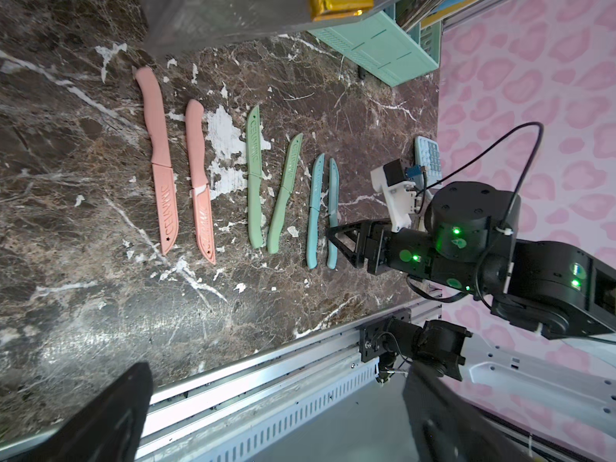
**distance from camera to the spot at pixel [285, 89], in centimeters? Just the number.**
35.6

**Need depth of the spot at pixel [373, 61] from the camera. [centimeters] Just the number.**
46.4

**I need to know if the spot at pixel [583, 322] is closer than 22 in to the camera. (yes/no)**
Yes.

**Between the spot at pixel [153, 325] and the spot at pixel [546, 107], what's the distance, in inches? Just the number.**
36.2

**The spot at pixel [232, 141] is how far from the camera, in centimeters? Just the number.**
30.2

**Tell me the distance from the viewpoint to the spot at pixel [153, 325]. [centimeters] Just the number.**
25.0

